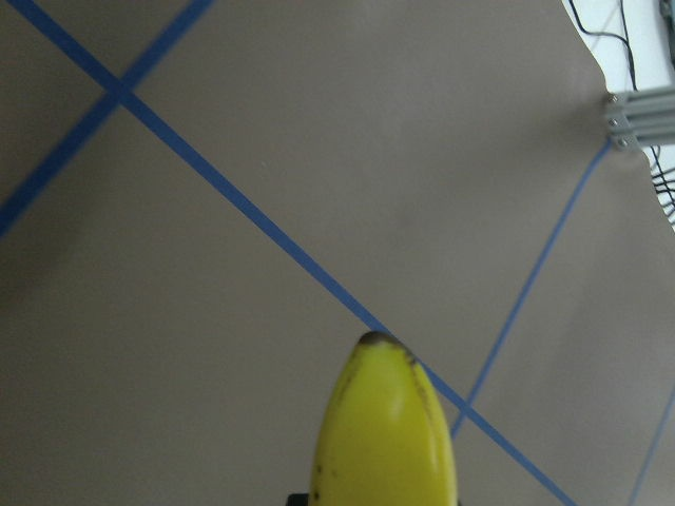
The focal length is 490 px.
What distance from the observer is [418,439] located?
141 mm

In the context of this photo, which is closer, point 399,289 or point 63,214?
point 63,214

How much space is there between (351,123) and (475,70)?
15.2cm

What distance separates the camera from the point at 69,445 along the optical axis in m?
0.300

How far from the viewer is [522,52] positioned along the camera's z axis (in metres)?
0.492

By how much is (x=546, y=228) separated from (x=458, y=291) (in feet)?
0.486

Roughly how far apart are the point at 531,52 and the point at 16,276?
492 mm

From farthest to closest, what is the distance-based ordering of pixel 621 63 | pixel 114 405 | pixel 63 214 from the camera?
pixel 621 63 > pixel 114 405 > pixel 63 214

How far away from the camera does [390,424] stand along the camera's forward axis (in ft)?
0.467

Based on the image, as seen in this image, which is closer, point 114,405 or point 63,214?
point 63,214

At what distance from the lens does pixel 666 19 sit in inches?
25.25

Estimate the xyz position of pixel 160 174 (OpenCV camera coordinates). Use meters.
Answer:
(-0.114, -0.052, 0.315)

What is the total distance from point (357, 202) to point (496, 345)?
233 millimetres

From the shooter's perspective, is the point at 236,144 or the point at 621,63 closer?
the point at 236,144

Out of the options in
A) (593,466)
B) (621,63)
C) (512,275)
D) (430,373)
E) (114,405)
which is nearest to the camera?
(114,405)

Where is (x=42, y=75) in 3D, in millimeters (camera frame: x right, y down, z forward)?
(-166, -101, 275)

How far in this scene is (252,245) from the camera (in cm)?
35.4

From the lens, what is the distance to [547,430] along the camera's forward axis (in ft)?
1.904

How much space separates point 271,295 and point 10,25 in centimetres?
22.6

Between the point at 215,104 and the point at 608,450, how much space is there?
2.191ft

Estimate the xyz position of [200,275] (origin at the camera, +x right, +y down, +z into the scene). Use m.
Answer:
(-0.093, 0.014, 0.335)

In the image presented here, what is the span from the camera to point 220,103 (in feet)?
1.088

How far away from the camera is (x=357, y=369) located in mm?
157
